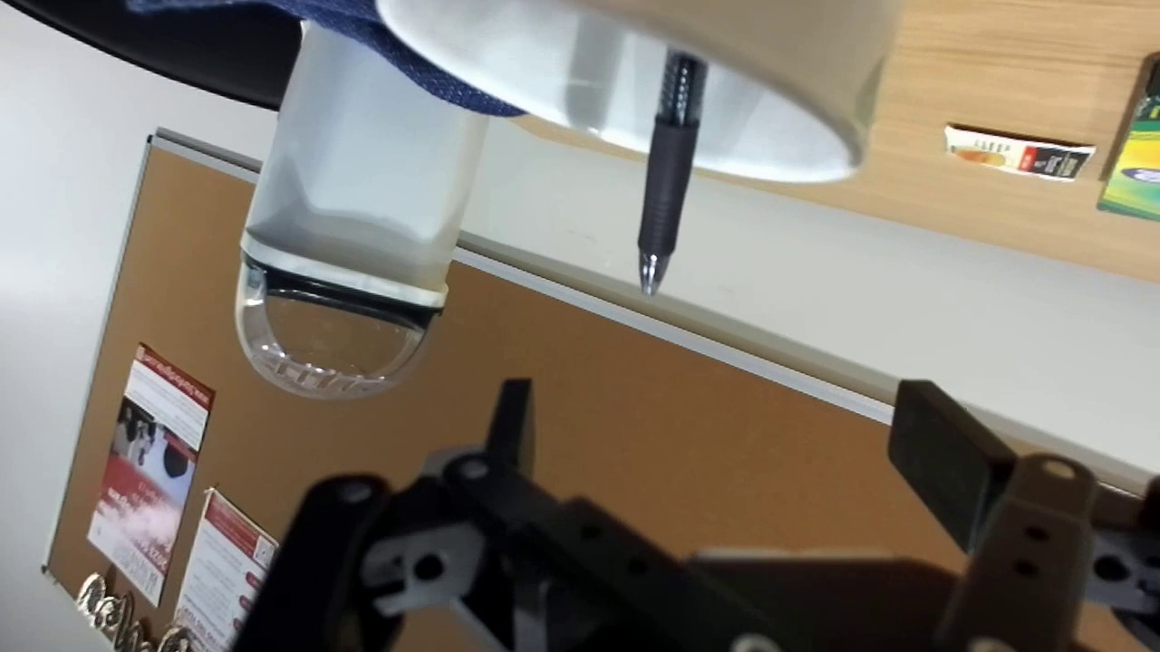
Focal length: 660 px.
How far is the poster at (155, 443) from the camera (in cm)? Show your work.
Actual size: about 42.0 cm
Edge pixels: (122, 571), (176, 368)
Size in pixels = sqrt((176 - 122)^2 + (571 - 368)^2) = 210 px
Distance from the camera = focal length * actual size / size in pixels = 660 * 42.0 / 210 = 132.0 cm
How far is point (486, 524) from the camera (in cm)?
10.1
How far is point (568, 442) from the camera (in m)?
0.847
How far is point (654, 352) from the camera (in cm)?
79.9
